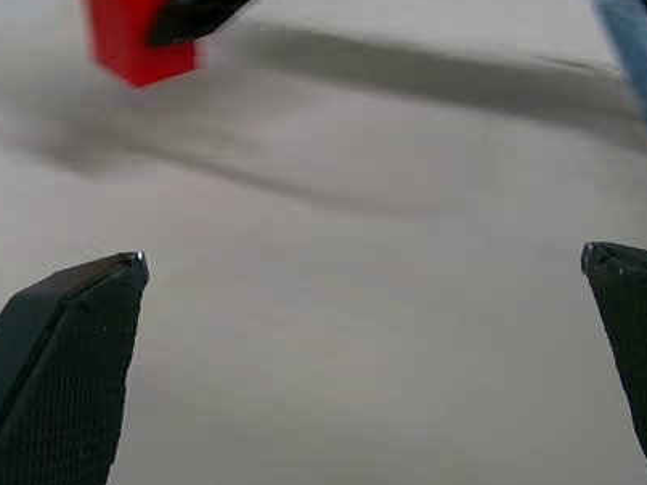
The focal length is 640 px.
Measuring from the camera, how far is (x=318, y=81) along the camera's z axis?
1.243 feet

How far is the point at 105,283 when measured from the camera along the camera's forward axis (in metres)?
0.083

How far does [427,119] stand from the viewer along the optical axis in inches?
14.03

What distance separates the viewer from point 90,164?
297 mm

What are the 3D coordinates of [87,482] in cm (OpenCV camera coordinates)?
(-2.8, 2.9, 7.5)

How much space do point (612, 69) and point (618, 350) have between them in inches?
16.36

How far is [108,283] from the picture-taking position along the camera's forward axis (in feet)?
0.277

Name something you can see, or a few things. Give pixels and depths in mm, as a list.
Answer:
- red cube (134, 13): 248 mm

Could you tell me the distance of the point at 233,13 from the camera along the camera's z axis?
0.254m

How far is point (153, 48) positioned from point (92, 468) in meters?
0.216

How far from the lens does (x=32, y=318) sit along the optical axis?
0.071 m

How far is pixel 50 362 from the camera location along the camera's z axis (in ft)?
0.217

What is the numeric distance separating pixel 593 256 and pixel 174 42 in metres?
0.205

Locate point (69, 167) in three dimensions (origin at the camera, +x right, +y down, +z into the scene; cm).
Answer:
(-11.9, -3.5, 29.5)
